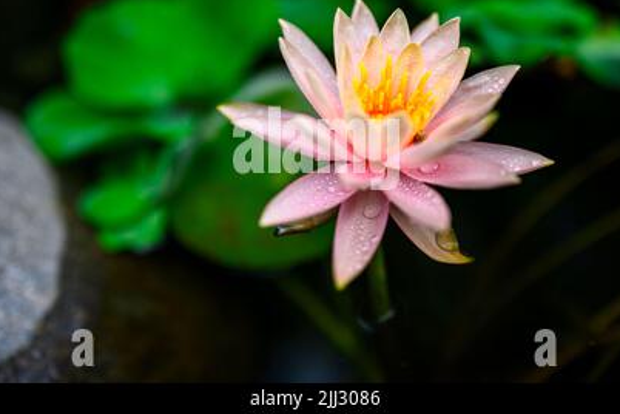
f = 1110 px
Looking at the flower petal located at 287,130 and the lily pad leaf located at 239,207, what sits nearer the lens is the flower petal.
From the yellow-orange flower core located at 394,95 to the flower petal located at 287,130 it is 4 cm.
